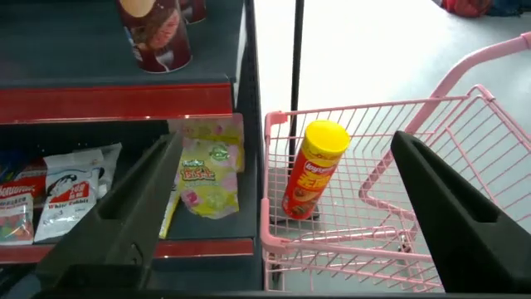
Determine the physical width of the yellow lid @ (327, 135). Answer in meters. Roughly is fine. approximately 0.07 meters
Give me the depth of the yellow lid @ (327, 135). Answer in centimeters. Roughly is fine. approximately 41 centimeters
